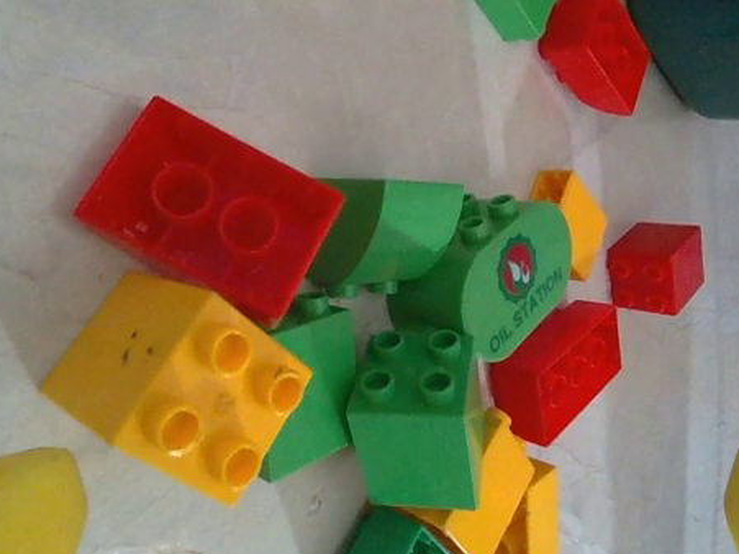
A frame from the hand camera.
Compared to the green brick @ x=415, y=417, is the yellow brick @ x=179, y=382 more to the left or to the right in this photo?
Left.

which way sideways does the red brick @ x=207, y=205 need to go in the picture to line up with the gripper?
Right.

Please state whether the red brick @ x=207, y=205 is down or up from the green brick @ x=415, y=417 in the image frame.
Up.

Say whether the red brick @ x=207, y=205 appears up or down from the yellow brick @ x=179, y=382 in the image.
Up.

